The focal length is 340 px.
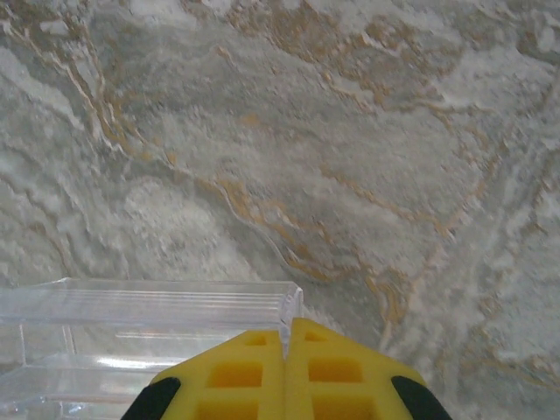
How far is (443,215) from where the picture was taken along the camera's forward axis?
178mm

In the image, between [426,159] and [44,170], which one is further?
[44,170]

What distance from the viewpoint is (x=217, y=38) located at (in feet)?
0.597

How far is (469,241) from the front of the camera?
17.7cm

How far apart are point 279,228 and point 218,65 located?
0.094m

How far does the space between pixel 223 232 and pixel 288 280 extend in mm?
44

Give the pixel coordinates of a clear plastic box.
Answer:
(139, 302)

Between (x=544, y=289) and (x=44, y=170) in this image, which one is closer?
(x=544, y=289)

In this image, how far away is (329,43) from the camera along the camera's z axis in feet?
0.580

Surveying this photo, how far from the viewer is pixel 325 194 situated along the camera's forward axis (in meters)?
0.183

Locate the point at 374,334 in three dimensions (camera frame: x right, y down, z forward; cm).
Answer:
(5.1, 6.8, 18.6)

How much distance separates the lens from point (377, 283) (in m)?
0.183

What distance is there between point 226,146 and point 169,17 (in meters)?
0.077

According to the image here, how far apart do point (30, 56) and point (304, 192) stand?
0.174 meters

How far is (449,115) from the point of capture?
17.4 centimetres

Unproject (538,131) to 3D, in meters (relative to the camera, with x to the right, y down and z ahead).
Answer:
(0.130, -0.040, 0.170)

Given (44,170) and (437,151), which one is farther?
(44,170)

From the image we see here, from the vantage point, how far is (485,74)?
0.561ft
